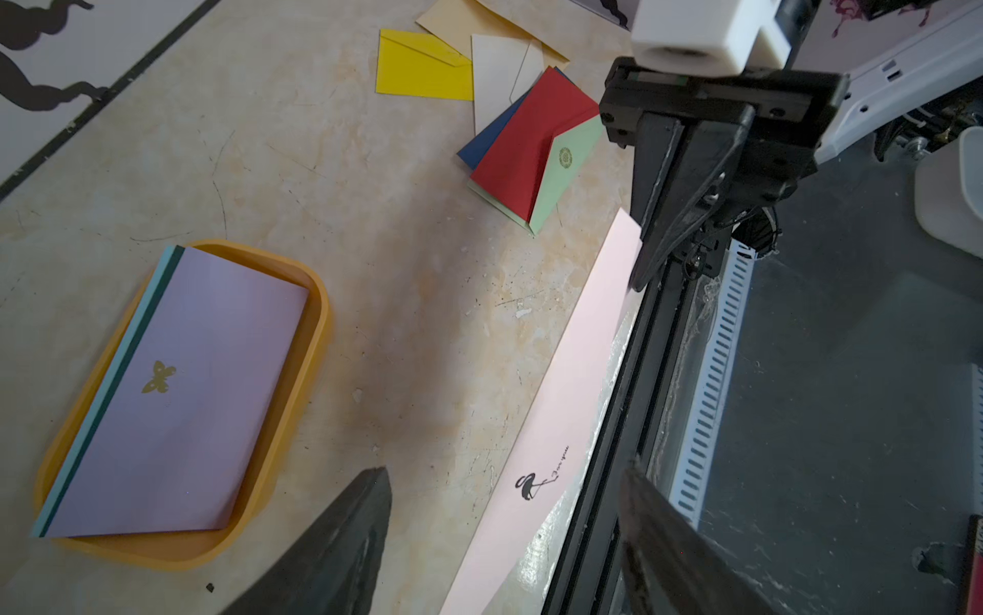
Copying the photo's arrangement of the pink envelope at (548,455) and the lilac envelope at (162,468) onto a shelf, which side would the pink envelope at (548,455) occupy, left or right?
right
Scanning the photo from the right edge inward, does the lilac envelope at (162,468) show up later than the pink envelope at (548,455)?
yes
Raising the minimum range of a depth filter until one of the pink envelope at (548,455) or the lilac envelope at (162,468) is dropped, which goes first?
the pink envelope
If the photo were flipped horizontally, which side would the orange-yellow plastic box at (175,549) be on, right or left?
right
